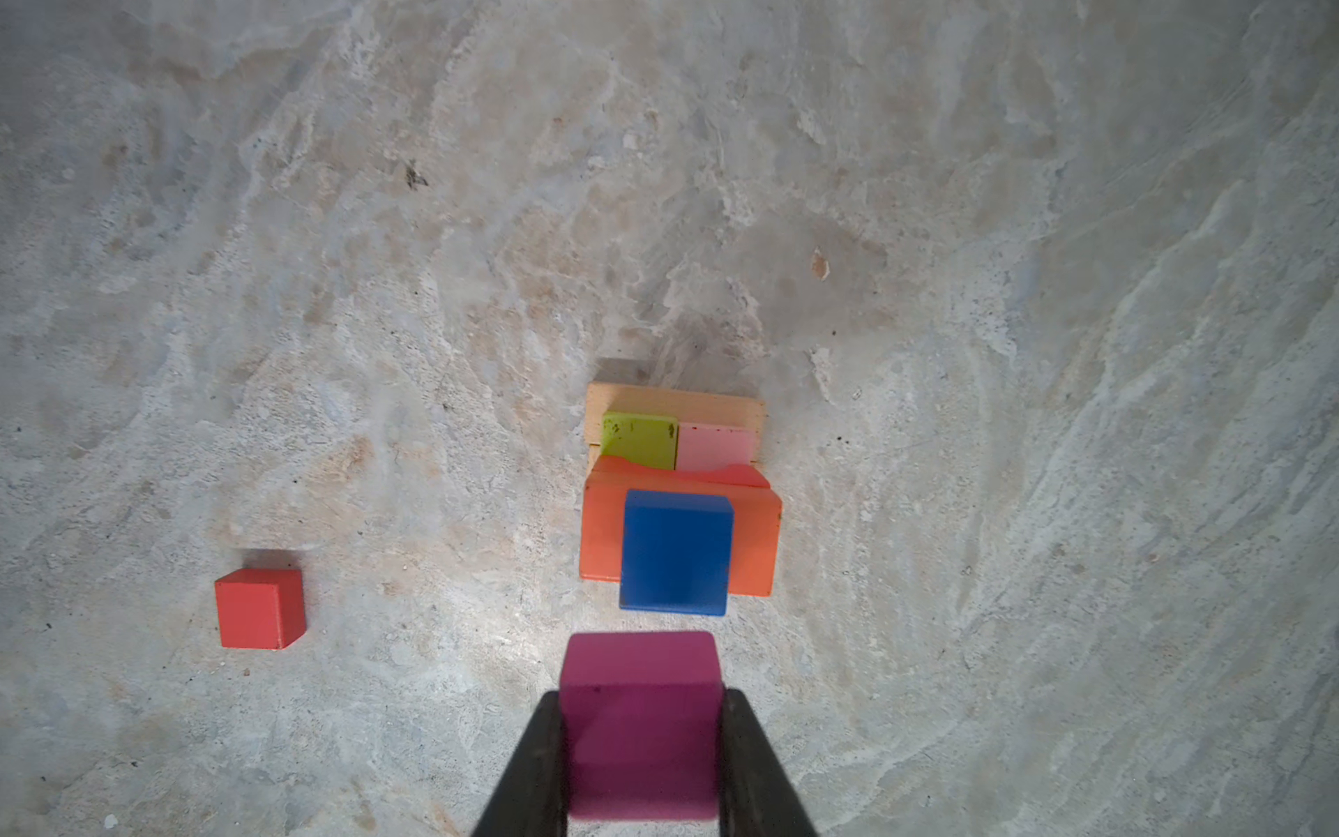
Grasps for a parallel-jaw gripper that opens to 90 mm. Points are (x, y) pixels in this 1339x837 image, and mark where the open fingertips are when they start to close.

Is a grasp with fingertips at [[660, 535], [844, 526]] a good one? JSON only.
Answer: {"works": false, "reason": "finger_hits_object"}

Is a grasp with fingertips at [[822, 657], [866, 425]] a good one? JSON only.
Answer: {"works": false, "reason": "misses"}

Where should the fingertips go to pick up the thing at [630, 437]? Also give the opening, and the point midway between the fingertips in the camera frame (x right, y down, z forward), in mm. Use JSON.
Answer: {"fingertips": [[551, 499], [805, 527]], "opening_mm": 85, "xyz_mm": [11, 19, 156]}

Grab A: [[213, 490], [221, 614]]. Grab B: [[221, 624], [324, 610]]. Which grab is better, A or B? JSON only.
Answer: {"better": "B", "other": "slips"}

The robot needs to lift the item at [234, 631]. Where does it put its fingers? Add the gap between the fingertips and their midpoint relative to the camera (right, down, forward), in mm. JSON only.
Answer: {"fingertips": [[249, 520], [273, 682]], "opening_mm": 77, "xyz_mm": [-184, 68, 226]}

